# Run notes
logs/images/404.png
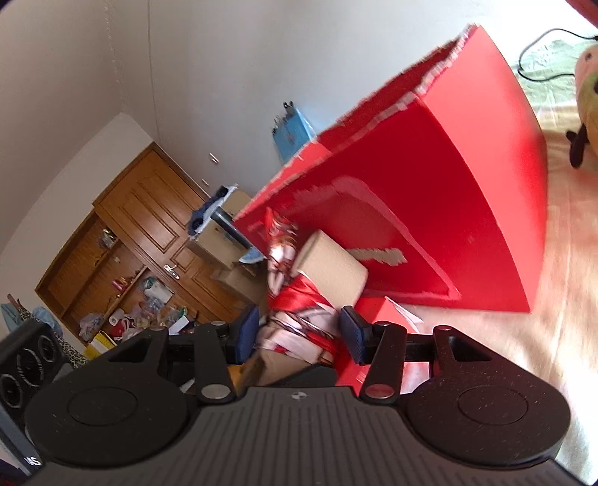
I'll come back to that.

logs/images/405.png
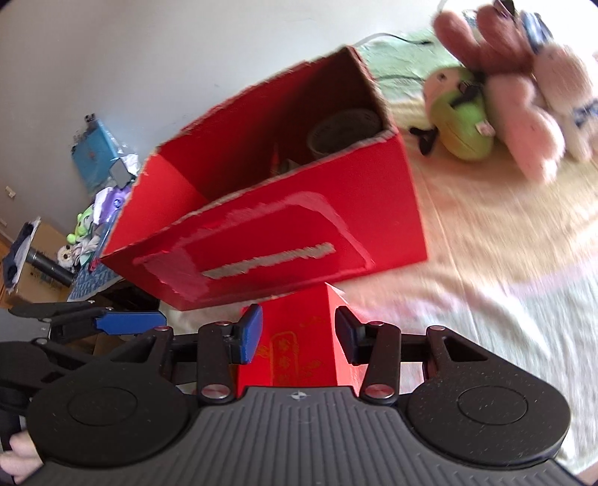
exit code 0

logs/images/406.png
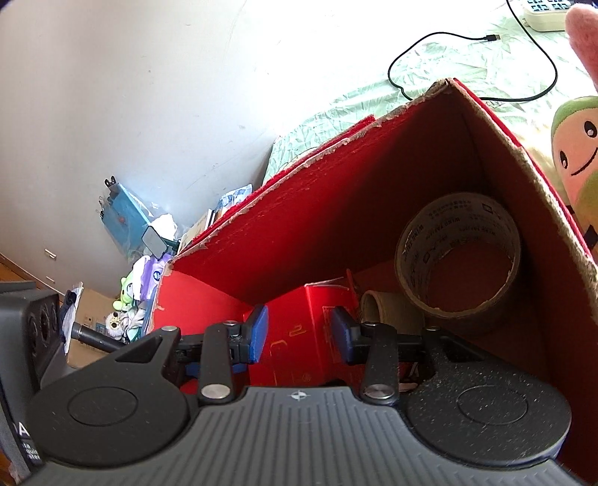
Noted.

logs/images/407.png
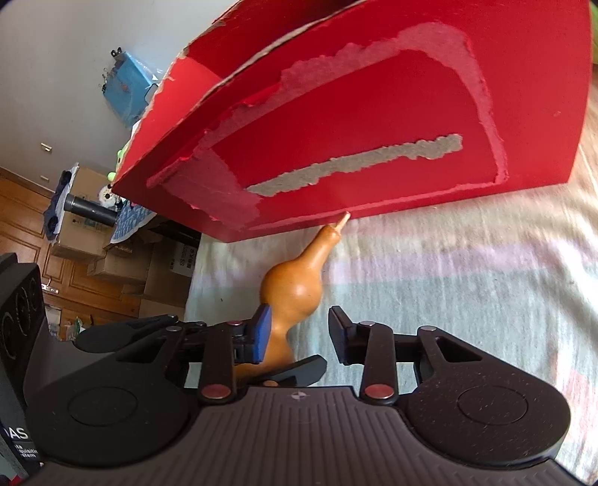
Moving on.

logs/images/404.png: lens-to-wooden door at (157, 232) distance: 232 centimetres.
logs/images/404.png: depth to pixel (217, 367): 7 centimetres.
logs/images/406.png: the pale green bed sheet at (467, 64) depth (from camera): 28 centimetres.
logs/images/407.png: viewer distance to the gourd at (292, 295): 14 centimetres.
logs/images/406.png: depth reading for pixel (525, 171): 7 centimetres.
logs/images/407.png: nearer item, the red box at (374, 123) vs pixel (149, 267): The red box at (374, 123).
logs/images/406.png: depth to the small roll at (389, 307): 17 centimetres.
